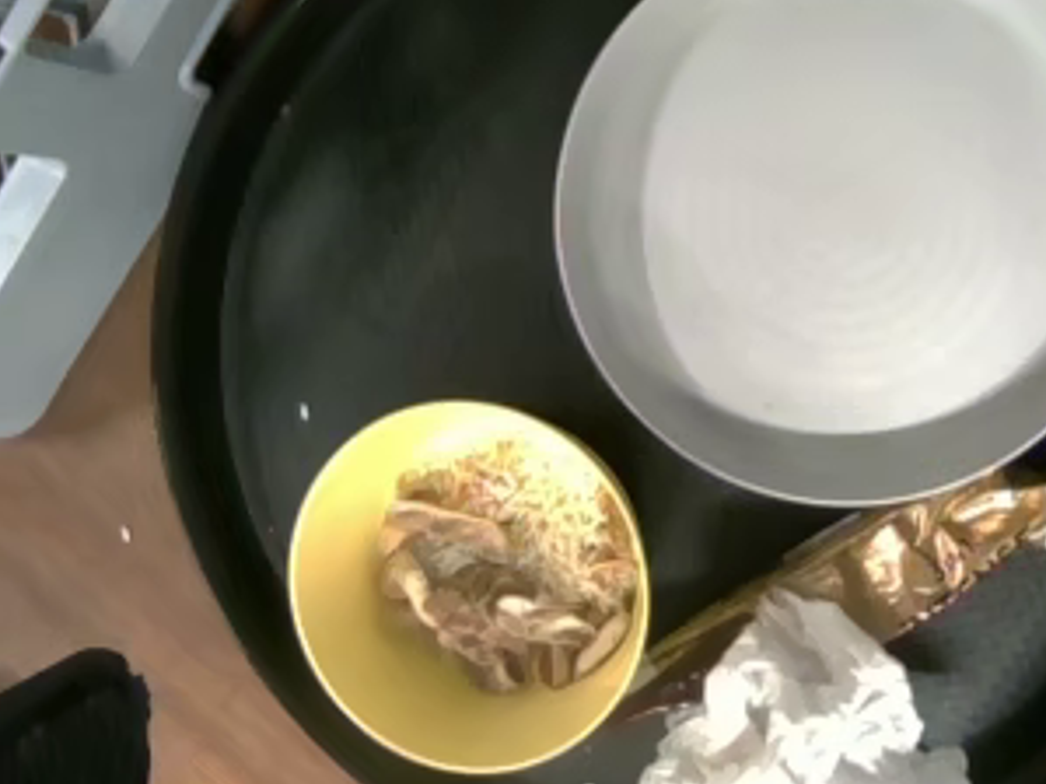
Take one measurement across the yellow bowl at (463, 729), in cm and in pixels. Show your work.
Real size ≈ 12.0 cm
Edge pixels: (468, 404), (468, 771)
Size in the image = 771 - 404 = 367 px
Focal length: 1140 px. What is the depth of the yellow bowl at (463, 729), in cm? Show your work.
Depth = focal length × real size / size in the image = 1140 × 12.0 / 367 = 37.3 cm
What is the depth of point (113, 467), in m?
0.435
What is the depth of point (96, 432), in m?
0.436
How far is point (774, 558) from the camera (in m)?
0.390
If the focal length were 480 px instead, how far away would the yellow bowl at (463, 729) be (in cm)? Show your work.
Depth = focal length × real size / size in the image = 480 × 12.0 / 367 = 15.7 cm
